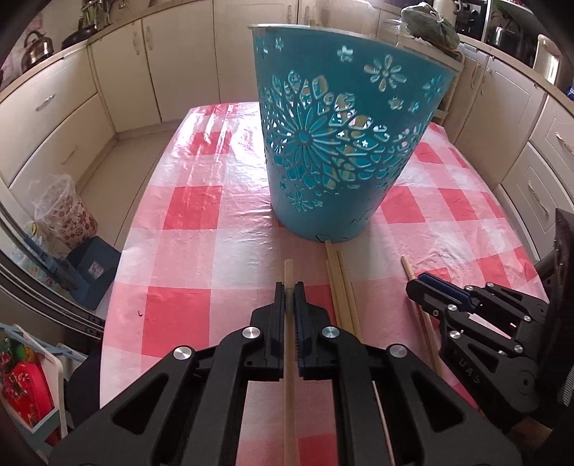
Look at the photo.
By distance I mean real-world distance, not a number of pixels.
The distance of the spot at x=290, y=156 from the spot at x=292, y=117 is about 0.028 meters.
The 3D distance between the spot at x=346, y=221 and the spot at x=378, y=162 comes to 0.061 meters.
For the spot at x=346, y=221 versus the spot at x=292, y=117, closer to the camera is the spot at x=292, y=117.
